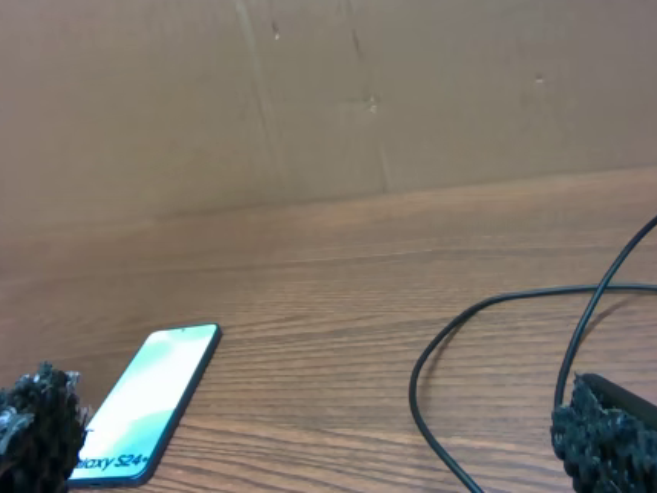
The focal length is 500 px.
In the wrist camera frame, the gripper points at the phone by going down.
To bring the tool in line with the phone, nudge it left.
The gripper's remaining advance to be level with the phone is 20 centimeters.
